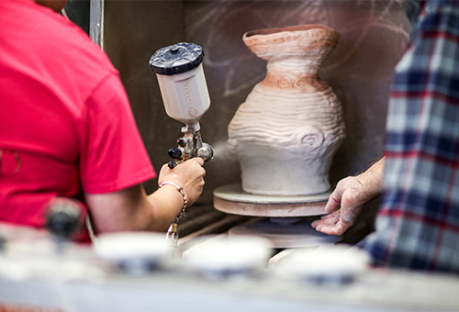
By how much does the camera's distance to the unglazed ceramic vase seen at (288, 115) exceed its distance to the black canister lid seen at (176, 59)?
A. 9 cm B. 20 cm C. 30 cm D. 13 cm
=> C.
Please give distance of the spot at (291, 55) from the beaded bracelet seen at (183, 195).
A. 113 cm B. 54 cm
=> B.
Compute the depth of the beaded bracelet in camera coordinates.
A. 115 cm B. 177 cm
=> A.
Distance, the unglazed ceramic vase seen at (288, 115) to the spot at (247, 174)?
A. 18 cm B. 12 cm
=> A.
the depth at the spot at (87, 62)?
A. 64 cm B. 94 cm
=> B.
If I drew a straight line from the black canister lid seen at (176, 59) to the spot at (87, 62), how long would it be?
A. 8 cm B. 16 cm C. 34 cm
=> C.
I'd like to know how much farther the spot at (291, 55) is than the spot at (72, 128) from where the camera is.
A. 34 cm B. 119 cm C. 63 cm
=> C.
